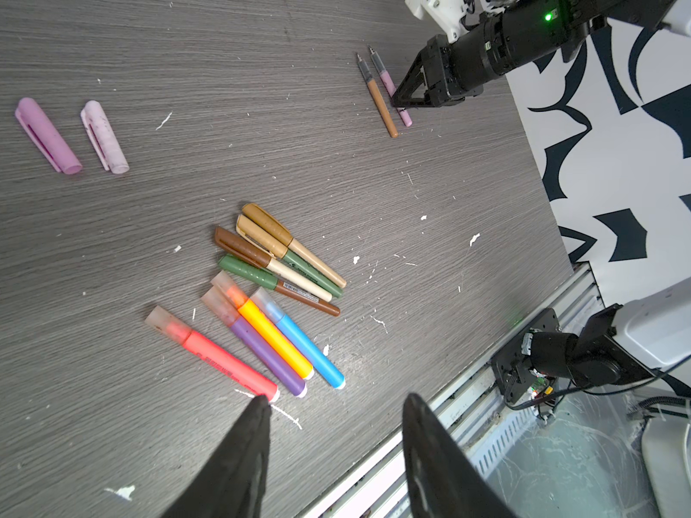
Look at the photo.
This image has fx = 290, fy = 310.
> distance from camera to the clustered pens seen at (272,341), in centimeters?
28.1 cm
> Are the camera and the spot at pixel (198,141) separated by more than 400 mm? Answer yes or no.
no
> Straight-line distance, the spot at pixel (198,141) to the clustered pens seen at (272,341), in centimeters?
20.0 cm
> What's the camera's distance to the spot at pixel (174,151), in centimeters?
26.8 cm
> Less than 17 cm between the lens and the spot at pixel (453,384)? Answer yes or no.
no
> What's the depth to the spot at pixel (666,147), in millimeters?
523 mm
